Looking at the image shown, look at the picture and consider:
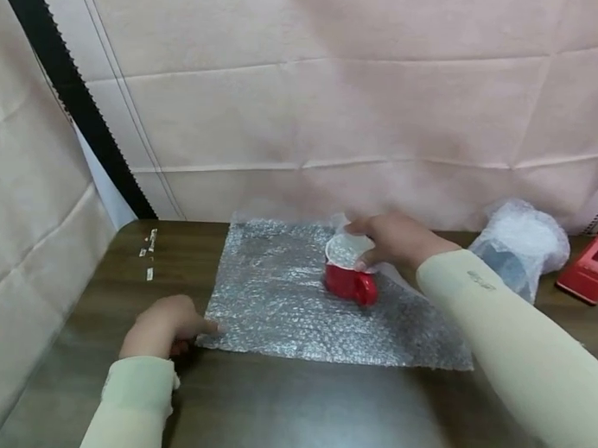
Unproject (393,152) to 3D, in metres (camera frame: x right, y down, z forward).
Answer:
(0.159, -0.135, 0.701)

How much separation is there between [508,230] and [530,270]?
7.6cm

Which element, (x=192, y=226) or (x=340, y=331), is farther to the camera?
(x=192, y=226)

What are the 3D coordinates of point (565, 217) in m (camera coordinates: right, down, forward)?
(0.461, -0.013, 0.744)

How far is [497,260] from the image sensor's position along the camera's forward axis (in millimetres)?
675

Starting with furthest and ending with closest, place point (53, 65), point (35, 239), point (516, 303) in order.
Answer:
point (35, 239), point (53, 65), point (516, 303)

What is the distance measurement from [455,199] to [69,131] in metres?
0.695

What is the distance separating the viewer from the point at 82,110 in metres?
0.611

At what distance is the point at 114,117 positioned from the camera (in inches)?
24.65

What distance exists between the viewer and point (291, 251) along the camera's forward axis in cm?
77.0

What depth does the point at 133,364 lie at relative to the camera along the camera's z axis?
0.460 meters

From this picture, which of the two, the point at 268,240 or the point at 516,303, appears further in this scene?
the point at 268,240

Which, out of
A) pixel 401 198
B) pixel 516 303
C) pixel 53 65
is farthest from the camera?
pixel 401 198

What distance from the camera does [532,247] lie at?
631 millimetres

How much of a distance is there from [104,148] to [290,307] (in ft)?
1.423

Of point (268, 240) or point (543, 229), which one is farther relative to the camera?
point (268, 240)

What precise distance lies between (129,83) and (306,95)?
0.868 ft

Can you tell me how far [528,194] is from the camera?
714mm

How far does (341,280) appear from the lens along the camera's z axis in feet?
2.234

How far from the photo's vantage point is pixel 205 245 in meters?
0.791

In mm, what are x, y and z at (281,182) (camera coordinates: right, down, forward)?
(-31, -83, 731)

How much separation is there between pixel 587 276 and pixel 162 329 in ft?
2.040

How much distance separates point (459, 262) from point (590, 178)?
0.407 metres
